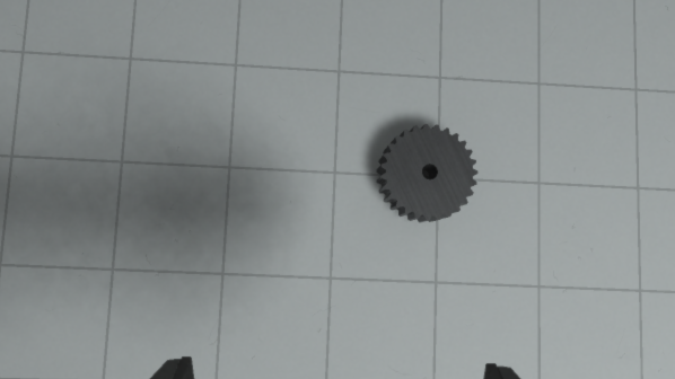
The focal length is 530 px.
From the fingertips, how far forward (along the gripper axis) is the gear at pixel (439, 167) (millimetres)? 123 mm
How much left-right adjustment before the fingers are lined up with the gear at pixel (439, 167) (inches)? Right 1.7 in
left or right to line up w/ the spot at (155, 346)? Left
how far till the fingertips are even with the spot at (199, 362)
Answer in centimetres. 8.5 cm
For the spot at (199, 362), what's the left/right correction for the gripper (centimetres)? Left 6.1 cm
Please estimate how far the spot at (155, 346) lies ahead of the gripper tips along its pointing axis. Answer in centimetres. 8.7 cm
